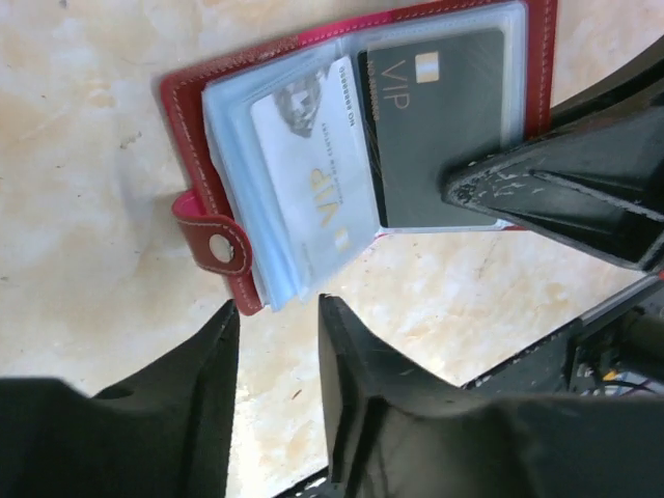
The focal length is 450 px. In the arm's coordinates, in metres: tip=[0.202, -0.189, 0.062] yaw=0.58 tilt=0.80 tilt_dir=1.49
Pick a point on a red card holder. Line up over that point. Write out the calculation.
Red card holder: pixel (214, 233)
Spot straight below the gripper: (230, 274)
Gap right in the image ≈ -0.016 m
Gap up in the image ≈ 0.023 m
Image right, in the arm's axes = (cos(yaw), sin(yaw)) = (cos(0.58), sin(0.58)) = (0.836, 0.548)
Image up, in the arm's axes = (-sin(yaw), cos(yaw)) = (-0.548, 0.836)
Move = gap right × image right + gap up × image up = -0.016 × (0.836, 0.548) + 0.023 × (-0.548, 0.836) = (-0.026, 0.010) m
Target = tip + move = (0.202, -0.189) + (-0.026, 0.010) = (0.176, -0.179) m
Length of the move = √((-0.026)² + 0.010²) = 0.028 m
Lined up before the move (within 0.02 m)? 0.028 ≥ 0.02, so no
